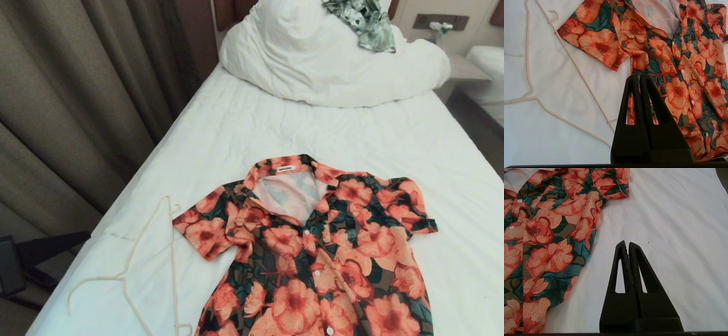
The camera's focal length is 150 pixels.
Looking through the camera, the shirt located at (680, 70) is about 48.1 cm away.
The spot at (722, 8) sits 58.2 cm from the camera.
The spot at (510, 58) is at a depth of 31.8 cm.
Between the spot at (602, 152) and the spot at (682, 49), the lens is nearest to the spot at (602, 152).
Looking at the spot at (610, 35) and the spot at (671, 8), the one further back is the spot at (671, 8).
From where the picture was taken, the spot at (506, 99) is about 29.9 cm away.
